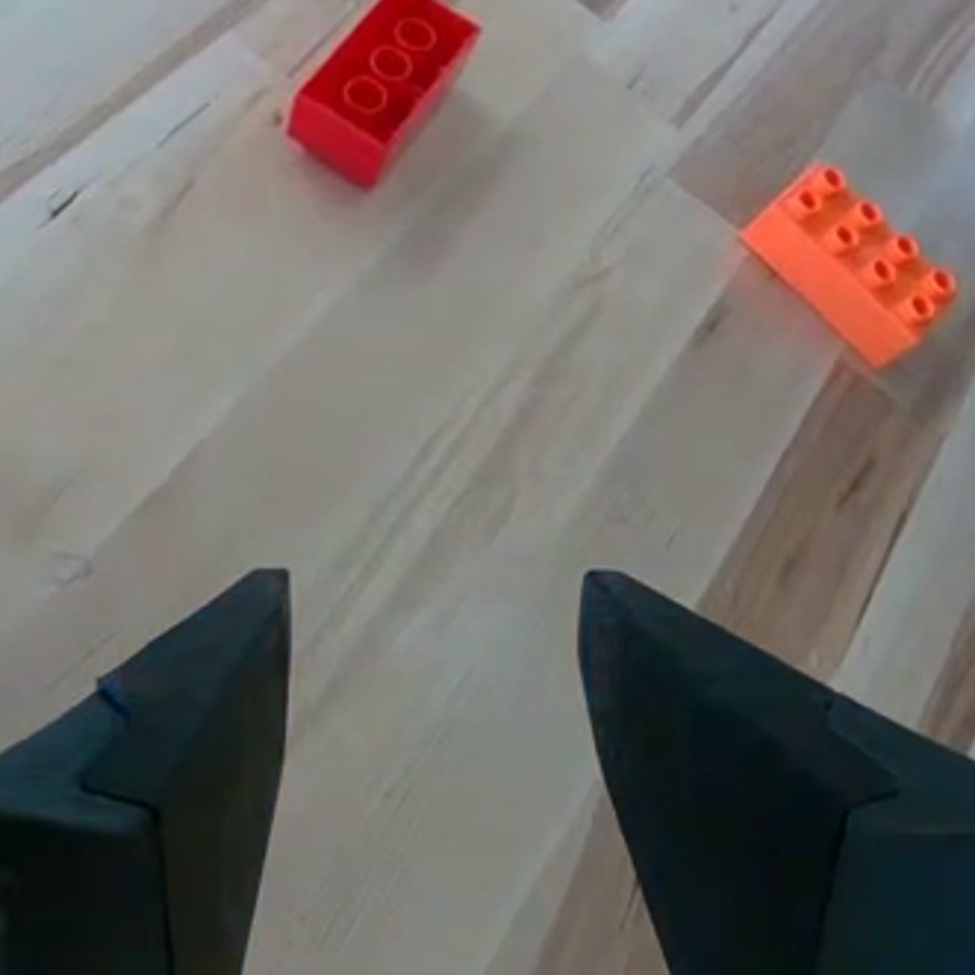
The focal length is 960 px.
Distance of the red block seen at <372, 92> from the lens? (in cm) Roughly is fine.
29 centimeters
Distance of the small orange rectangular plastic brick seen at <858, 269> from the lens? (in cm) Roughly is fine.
31 centimeters
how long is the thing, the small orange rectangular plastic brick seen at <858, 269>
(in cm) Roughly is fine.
6 centimeters
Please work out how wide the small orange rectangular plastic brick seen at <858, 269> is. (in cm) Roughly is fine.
4 centimeters
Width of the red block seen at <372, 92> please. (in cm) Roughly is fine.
3 centimeters
